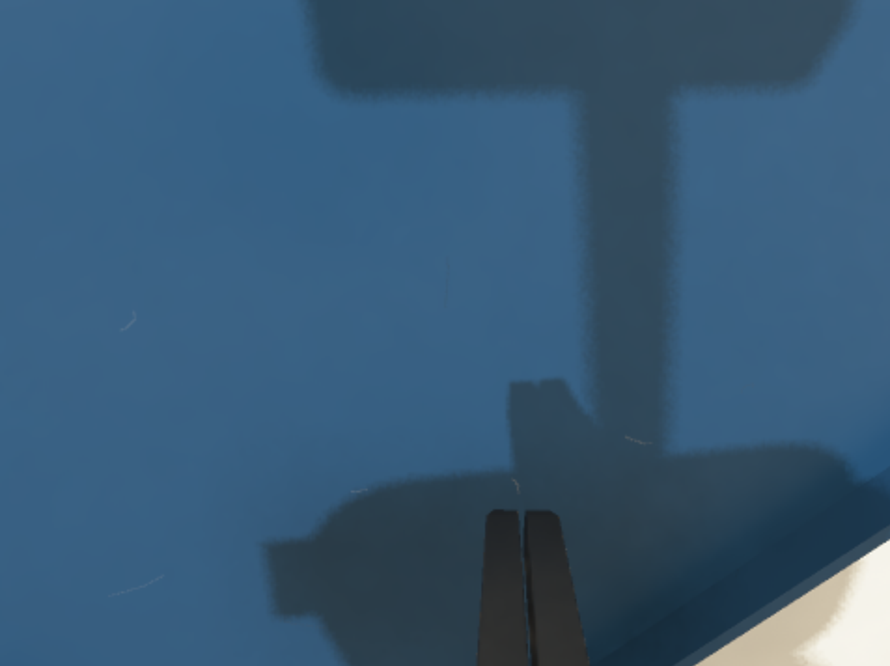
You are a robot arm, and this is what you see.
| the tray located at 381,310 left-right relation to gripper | left |
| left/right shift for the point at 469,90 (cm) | left by 0.8 |
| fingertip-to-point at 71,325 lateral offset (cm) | left by 6.9 |
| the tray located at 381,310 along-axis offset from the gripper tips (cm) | 4.2 |
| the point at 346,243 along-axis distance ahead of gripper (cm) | 4.1 |
